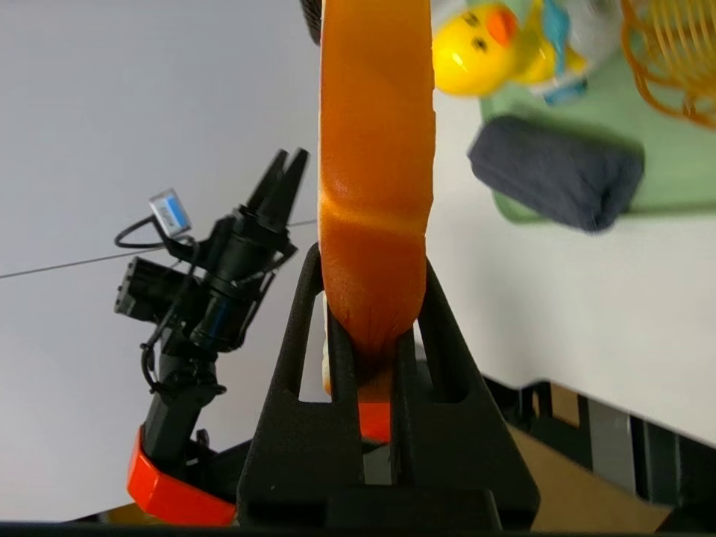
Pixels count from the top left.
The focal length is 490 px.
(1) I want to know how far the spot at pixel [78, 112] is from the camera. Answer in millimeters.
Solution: Roughly 701 mm.
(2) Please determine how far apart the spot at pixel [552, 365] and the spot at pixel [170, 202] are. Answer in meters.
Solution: Roughly 0.368 m.
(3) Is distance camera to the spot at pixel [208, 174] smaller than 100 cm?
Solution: Yes.
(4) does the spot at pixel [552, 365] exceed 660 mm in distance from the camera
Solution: No.
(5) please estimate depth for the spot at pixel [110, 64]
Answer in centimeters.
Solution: Roughly 71.2 cm.
